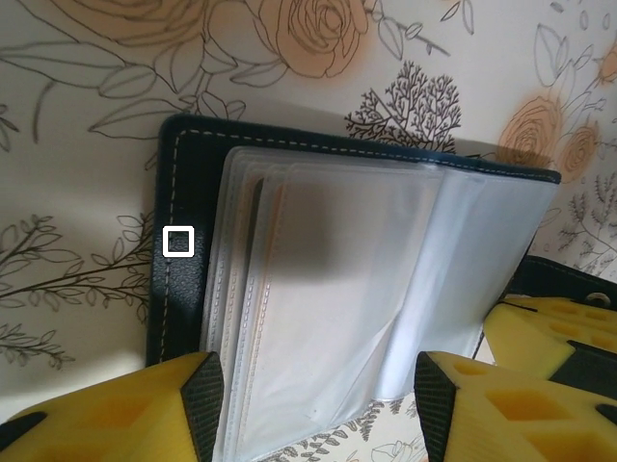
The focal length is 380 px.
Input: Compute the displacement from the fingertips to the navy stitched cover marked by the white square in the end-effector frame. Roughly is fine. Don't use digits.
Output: three centimetres to the left, three centimetres up, one centimetre forward
